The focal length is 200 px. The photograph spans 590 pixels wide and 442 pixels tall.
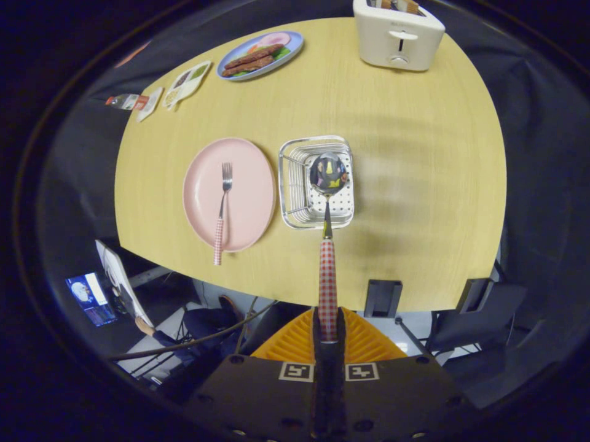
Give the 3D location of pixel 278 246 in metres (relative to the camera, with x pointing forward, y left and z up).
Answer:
(0.325, 0.029, -0.048)

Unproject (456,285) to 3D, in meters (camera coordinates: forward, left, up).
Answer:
(0.234, -0.266, -0.128)

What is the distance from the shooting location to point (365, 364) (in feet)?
0.191

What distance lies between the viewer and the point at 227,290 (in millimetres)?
1367

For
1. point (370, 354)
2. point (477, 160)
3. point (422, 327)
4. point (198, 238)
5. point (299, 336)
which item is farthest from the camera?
point (422, 327)

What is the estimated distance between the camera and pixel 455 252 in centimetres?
23.0

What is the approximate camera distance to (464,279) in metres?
0.227

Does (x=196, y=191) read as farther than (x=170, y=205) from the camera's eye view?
No

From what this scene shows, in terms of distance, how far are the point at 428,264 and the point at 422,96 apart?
0.317 m

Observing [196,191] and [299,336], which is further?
[196,191]

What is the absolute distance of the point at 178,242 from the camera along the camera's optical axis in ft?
1.371

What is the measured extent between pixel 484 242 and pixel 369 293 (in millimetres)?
220

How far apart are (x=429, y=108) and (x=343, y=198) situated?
0.221m

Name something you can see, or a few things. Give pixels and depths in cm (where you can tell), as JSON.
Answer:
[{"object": "pink plate", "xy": [244, 202], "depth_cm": 32.5}, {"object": "wire cutlery holder", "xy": [297, 209]}, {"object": "laptop", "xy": [89, 298]}, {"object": "white toaster", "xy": [397, 33]}, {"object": "spoon", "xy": [328, 183], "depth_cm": 18.8}]

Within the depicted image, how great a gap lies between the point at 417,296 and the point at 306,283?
0.193m

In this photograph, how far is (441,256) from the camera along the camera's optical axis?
0.239 metres

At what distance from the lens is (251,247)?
0.343m

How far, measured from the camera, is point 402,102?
217mm
